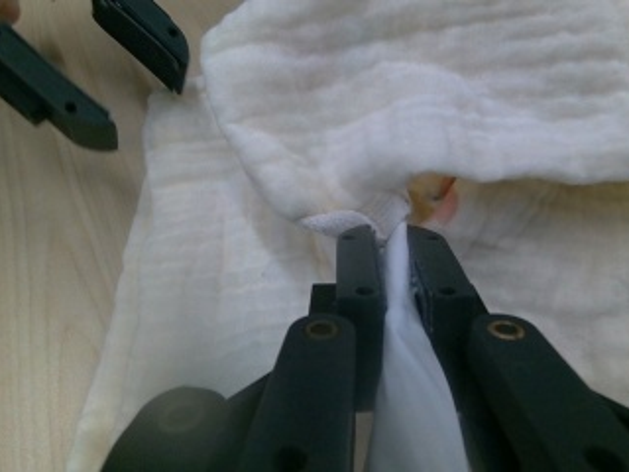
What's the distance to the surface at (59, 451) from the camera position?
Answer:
The surface at (59, 451) sits about 13.1 centimetres away.
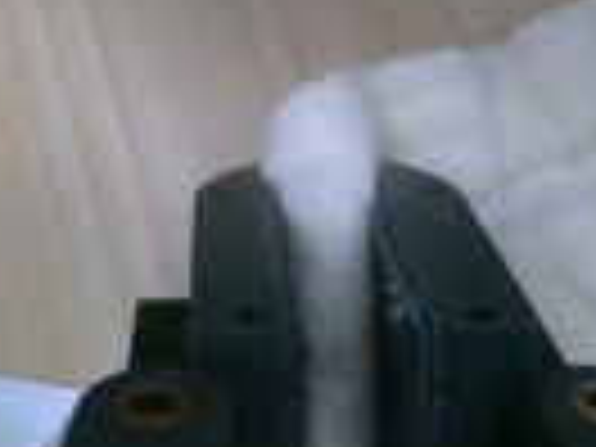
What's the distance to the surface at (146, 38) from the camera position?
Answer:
The surface at (146, 38) sits about 12.9 centimetres away.
